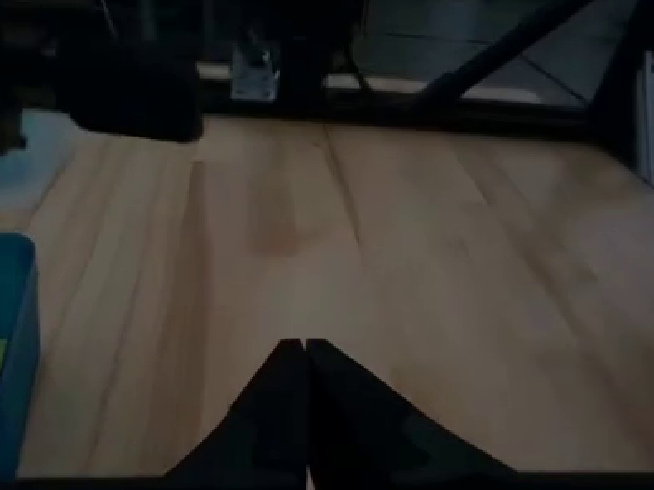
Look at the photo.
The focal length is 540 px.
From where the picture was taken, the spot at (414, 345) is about 13.5 inches away.
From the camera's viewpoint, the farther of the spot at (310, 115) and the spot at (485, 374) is the spot at (310, 115).
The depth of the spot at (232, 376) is 11.6 inches.
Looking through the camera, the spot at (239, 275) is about 14.7 inches away.
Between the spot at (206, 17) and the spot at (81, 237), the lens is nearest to the spot at (81, 237).
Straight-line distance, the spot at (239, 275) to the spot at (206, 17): 100.1 inches.
